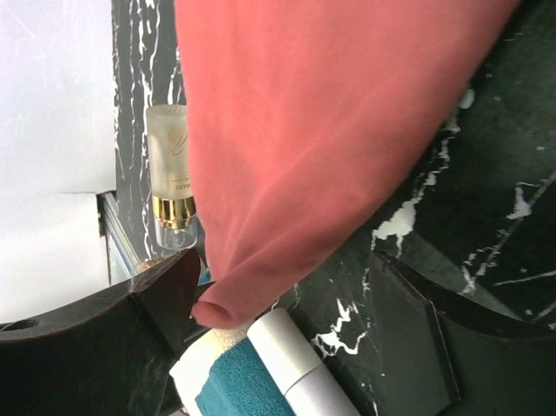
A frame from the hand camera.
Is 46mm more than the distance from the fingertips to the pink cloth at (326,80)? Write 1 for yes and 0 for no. 0
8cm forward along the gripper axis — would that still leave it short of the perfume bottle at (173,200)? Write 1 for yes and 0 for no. 1
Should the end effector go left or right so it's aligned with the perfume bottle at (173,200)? Left.
